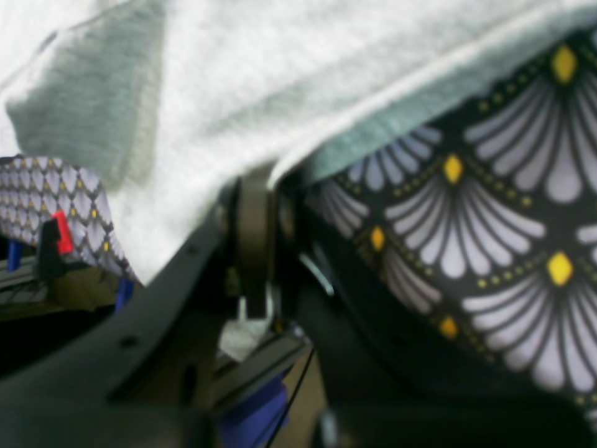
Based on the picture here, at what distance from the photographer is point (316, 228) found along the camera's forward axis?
0.298 feet

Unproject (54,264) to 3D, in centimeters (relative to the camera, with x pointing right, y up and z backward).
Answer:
(-20.1, -3.3, -26.3)

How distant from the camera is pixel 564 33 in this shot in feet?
0.235

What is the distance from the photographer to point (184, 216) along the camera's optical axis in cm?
14.4

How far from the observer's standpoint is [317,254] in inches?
3.33

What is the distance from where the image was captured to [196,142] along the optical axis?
0.137 m

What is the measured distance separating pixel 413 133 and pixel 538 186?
30mm

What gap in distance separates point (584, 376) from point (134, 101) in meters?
0.189

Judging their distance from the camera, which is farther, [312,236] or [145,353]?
[312,236]

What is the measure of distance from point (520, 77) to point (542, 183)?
23 millimetres

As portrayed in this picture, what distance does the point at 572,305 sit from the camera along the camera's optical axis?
0.079m

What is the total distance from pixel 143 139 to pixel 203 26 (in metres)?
0.066

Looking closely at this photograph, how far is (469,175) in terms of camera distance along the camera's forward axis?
0.285 ft

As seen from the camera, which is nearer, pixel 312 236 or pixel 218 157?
pixel 312 236

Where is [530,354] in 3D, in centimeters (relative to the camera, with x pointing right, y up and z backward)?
(5.4, -3.1, -8.4)

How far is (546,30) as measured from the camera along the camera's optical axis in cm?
7.2
